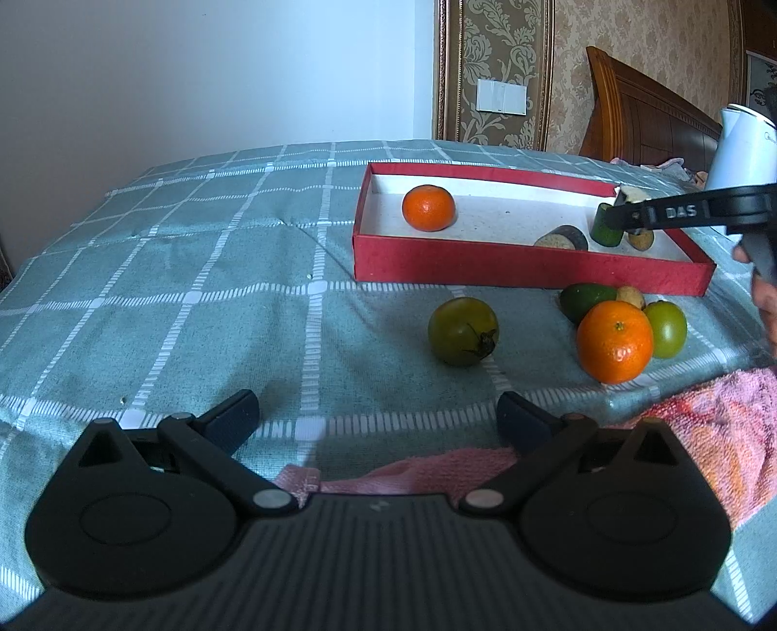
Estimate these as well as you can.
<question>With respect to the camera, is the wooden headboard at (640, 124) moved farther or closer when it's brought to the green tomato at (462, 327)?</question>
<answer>closer</answer>
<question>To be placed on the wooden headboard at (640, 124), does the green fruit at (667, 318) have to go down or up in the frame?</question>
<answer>up</answer>
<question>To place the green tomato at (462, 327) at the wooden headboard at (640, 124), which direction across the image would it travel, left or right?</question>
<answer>right</answer>
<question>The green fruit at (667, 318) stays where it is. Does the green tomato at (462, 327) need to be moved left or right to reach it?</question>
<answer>right</answer>
